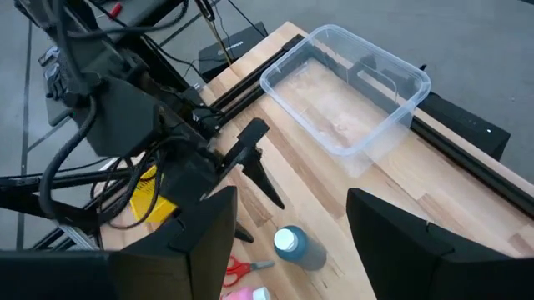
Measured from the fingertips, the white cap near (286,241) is 26.7 cm away.
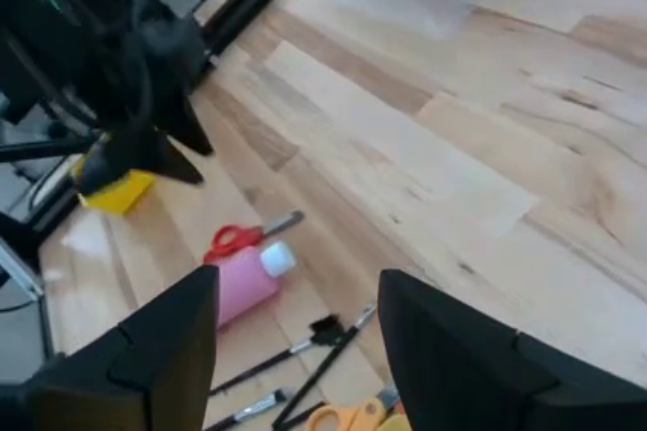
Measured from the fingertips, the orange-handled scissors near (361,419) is 29.2 cm away.
